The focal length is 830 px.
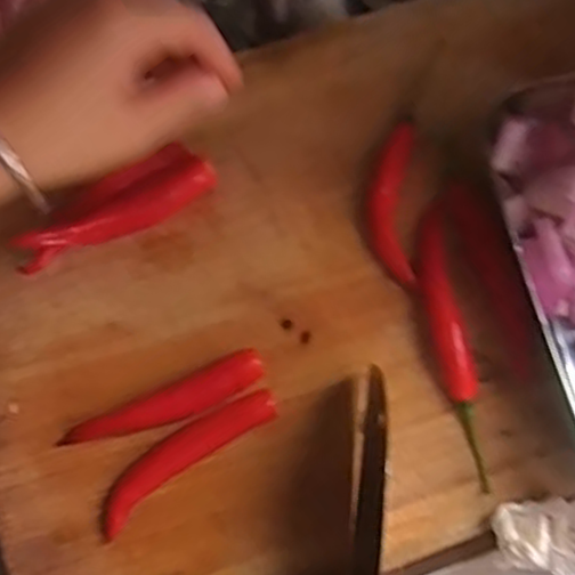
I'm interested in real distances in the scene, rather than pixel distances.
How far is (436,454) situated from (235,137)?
0.230 metres

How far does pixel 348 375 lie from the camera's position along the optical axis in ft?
1.568

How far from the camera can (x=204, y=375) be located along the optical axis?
18.35 inches

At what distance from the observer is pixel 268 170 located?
51.7cm

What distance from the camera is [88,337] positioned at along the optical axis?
487 mm

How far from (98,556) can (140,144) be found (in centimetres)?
23.3

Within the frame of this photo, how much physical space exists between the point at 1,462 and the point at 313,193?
0.238m

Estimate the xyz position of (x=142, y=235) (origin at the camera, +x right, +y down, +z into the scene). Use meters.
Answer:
(-0.087, -0.031, 0.505)

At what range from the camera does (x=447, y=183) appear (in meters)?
0.498

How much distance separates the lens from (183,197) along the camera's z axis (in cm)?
50.2

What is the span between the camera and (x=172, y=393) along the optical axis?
0.463 m

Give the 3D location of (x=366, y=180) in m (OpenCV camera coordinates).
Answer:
(0.049, -0.066, 0.510)

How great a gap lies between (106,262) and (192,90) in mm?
162

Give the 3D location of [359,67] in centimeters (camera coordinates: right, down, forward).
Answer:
(4.7, -14.1, 53.4)

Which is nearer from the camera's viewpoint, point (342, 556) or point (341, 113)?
point (342, 556)

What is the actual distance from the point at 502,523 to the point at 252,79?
0.312m

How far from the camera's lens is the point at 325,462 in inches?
18.31

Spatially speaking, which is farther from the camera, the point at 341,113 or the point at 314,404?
the point at 341,113

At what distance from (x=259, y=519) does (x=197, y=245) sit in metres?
0.165

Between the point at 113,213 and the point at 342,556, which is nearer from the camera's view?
the point at 342,556

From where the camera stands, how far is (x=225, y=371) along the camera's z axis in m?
0.468
